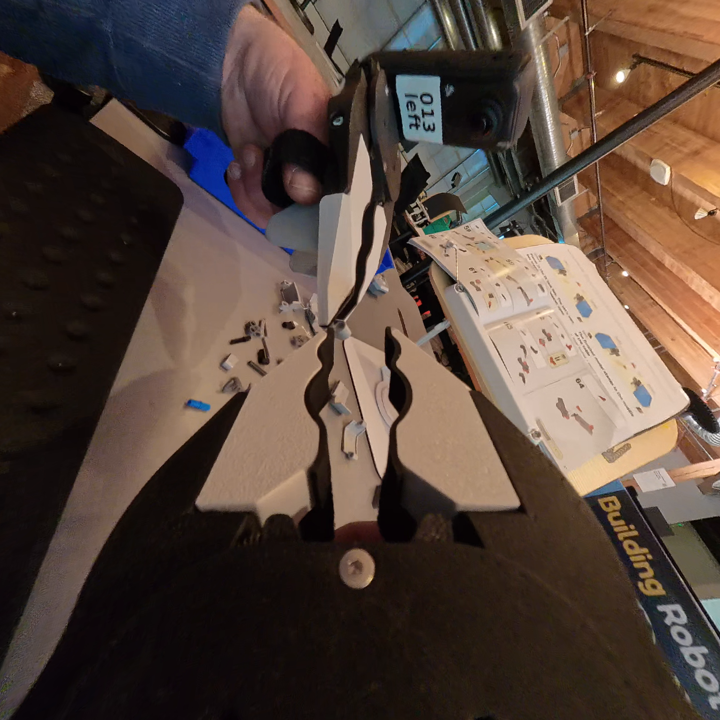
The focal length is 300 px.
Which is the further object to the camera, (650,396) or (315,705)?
(650,396)

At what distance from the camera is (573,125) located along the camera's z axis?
181.11 inches

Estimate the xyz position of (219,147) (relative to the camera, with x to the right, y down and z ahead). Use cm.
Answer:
(-14.4, -21.9, 31.1)

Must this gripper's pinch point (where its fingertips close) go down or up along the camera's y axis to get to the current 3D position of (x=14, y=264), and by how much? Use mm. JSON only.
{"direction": "up", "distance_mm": 34}

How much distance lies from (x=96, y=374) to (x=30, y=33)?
0.196 metres

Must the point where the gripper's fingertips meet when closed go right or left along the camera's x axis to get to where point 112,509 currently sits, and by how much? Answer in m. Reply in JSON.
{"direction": "left", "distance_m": 0.131}

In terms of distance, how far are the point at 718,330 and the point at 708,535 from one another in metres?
3.289

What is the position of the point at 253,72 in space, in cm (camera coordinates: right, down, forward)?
(-6.2, -16.9, 17.7)

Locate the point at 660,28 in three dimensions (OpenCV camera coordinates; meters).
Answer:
(2.505, -2.768, 2.521)

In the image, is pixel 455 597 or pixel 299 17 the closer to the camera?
pixel 455 597

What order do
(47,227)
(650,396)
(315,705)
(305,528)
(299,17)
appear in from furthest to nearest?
(299,17), (650,396), (305,528), (47,227), (315,705)

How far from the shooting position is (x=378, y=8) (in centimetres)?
459.6

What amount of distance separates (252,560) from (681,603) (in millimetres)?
436

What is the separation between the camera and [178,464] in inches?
2.79

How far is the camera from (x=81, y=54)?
0.588ft

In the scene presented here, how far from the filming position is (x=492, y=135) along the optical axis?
184 mm

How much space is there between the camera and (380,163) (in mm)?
186

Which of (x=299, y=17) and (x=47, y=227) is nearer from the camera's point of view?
(x=47, y=227)

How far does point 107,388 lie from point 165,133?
0.316 meters

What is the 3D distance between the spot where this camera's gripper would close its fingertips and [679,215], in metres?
5.959

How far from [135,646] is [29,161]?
0.916 feet

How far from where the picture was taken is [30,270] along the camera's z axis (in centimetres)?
16.1

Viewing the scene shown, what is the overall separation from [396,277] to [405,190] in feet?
6.769

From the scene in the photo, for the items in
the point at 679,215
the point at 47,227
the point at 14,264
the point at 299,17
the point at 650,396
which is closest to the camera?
the point at 14,264

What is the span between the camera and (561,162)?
4607mm

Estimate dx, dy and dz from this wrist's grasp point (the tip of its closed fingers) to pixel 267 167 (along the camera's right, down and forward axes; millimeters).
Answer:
(-51, -91, 13)

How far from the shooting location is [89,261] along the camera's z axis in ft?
0.615
